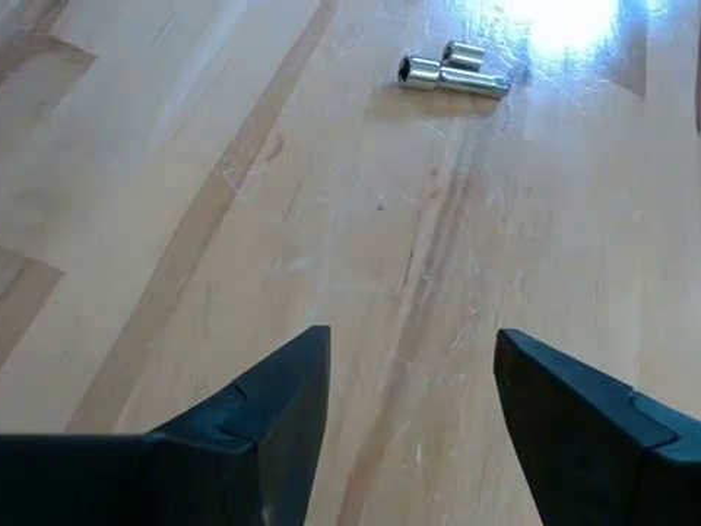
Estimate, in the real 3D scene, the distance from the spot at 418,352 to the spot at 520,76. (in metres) 0.204 m
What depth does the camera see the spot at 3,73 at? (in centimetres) 21.1 cm
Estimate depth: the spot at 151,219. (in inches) 8.0 in
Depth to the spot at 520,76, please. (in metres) 0.307 m
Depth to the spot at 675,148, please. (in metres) 0.322 m
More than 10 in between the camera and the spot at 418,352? No
